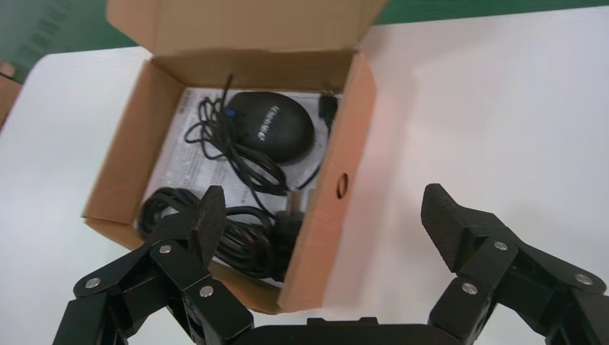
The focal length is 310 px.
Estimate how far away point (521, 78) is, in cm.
20.1
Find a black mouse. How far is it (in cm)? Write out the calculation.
Location: (273, 129)
Edges: (257, 149), (283, 95)
Apparent size = √((283 - 257)² + (149 - 95)²) = 60 px
Real size ≈ 4.7 cm
Distance from the camera = focal length · real size / apparent size = 310 · 4.7 / 60 = 24.3 cm
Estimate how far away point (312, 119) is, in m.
0.258
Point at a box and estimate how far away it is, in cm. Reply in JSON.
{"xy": [282, 42], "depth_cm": 22.6}
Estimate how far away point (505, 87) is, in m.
0.204
